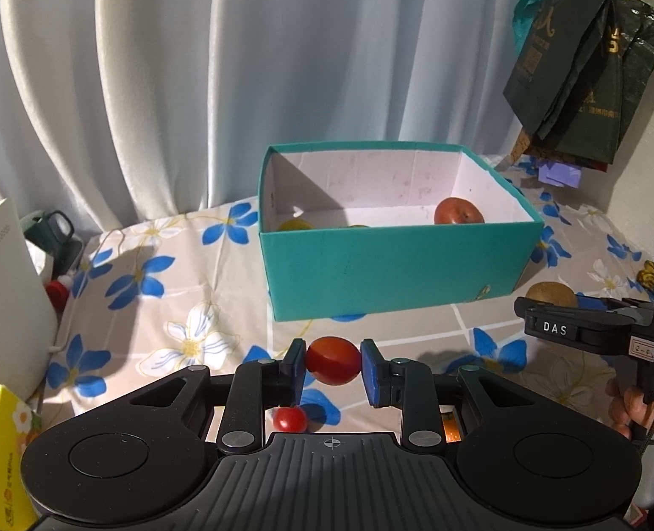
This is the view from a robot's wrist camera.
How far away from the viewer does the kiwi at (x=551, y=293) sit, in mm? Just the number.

235

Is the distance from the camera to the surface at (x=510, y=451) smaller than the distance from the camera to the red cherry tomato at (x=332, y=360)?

Yes.

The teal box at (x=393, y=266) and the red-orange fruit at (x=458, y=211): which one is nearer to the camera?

teal box

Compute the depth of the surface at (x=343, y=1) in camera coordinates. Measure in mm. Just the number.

347

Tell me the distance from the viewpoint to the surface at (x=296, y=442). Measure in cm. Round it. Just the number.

6

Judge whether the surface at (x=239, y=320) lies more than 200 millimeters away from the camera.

Yes.

